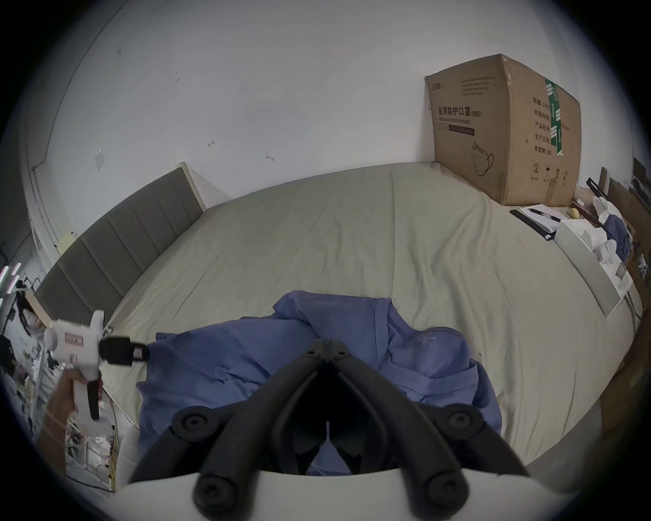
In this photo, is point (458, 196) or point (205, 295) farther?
point (458, 196)

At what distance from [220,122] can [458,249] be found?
1.25 m

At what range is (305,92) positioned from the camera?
2.384ft

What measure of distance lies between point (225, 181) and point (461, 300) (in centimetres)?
128.7

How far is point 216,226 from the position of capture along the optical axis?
767 millimetres

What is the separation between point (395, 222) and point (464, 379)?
382mm

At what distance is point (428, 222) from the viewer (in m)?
0.42

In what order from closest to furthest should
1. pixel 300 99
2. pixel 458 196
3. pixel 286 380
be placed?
pixel 286 380, pixel 458 196, pixel 300 99

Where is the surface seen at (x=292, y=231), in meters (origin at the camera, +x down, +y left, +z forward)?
(-0.082, 0.093, 0.535)

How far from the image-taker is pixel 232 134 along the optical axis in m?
0.86

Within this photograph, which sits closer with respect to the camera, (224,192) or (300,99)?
(300,99)

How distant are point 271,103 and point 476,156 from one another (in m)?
0.98

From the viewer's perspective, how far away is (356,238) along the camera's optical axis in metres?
0.44

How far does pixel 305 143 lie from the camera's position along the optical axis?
0.91m

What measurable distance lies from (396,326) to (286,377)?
0.18 meters

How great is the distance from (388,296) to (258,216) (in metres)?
0.59

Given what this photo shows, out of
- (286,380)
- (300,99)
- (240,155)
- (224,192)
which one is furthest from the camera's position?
(224,192)

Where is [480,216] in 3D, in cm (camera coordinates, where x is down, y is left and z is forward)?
(-11.8, -41.7, 40.0)

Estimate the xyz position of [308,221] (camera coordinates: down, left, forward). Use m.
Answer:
(-0.116, 0.050, 0.559)

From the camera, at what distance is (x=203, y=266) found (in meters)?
0.51

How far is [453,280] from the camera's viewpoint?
11.10 inches

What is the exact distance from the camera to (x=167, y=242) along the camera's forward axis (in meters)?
0.81

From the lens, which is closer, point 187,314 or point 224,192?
point 187,314
